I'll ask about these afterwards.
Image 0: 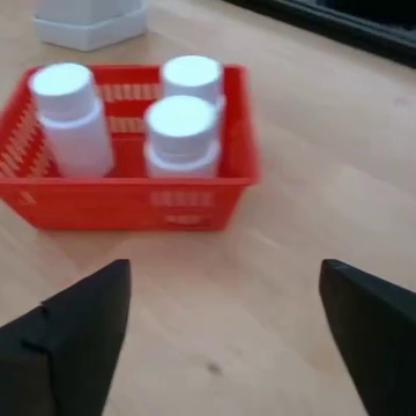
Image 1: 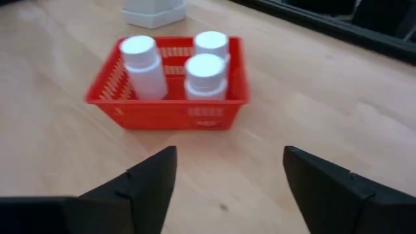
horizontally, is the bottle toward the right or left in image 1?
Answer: Left
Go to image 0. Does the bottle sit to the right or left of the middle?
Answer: Left
